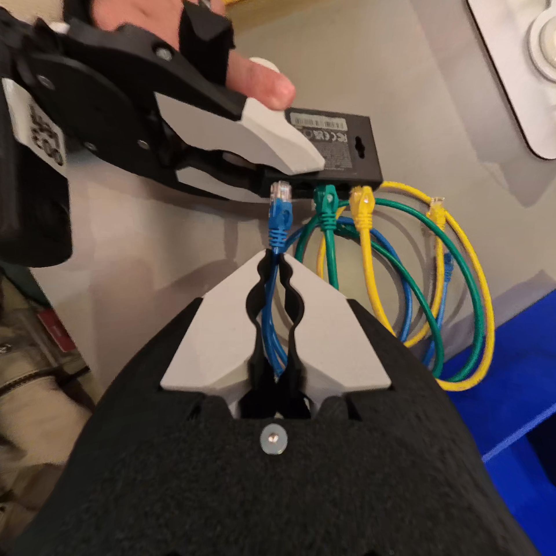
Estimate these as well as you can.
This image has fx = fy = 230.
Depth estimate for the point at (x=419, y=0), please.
25.6 centimeters

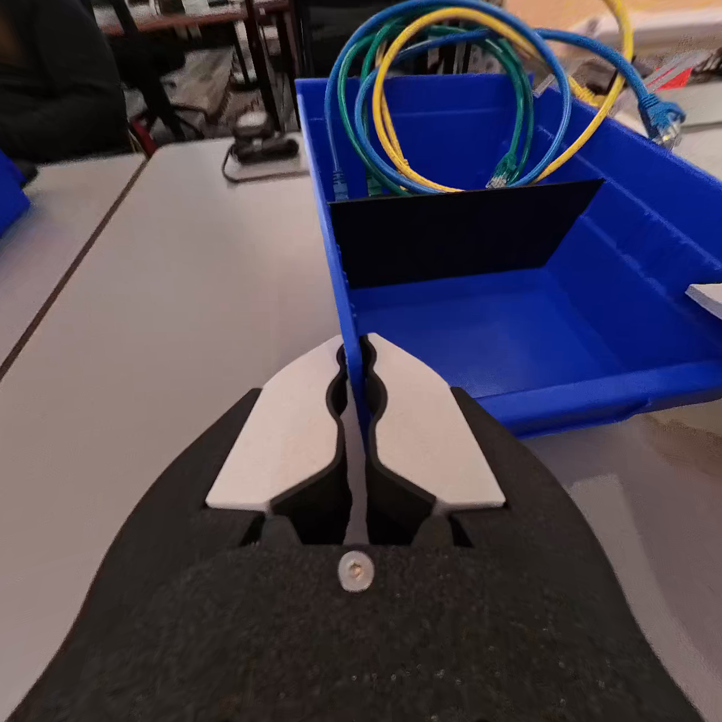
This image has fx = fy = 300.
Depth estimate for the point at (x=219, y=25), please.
159.6 centimeters

